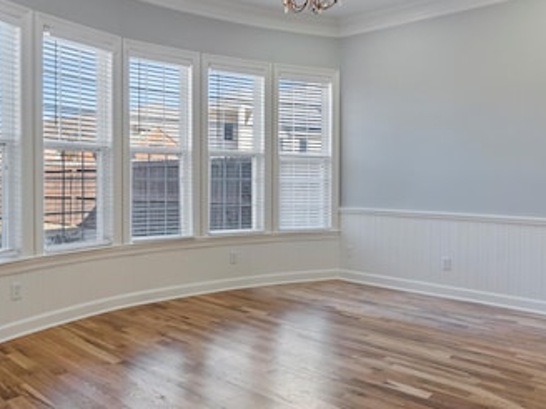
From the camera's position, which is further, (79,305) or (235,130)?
(235,130)

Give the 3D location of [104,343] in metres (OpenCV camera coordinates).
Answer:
(-1.27, 1.03, 3.77)

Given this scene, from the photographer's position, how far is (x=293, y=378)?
3260 millimetres

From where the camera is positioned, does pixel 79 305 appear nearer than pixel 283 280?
Yes

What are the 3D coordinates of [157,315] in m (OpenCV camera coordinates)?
(-1.04, 0.97, 4.50)

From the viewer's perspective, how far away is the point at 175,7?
4824 mm

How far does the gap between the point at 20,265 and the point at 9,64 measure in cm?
154

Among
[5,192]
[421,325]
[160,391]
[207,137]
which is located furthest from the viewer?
[207,137]

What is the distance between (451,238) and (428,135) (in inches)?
43.1

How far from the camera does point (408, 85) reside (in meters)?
5.49

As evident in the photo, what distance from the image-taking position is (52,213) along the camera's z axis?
403 centimetres

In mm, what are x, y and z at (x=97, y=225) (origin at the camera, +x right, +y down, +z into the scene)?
(-1590, 179, 4458)

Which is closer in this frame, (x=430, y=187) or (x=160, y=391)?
(x=160, y=391)

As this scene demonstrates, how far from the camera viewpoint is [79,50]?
415 cm

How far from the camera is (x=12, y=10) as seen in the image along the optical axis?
3513 millimetres

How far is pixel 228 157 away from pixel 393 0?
7.87 feet

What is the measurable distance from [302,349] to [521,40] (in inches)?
138

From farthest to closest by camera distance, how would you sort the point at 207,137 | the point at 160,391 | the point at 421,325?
the point at 207,137 > the point at 421,325 > the point at 160,391

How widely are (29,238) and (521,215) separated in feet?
14.3

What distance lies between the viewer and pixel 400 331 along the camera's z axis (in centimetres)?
421

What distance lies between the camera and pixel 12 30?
141 inches

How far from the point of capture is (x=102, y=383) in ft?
10.2

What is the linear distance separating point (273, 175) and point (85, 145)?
2.18 metres
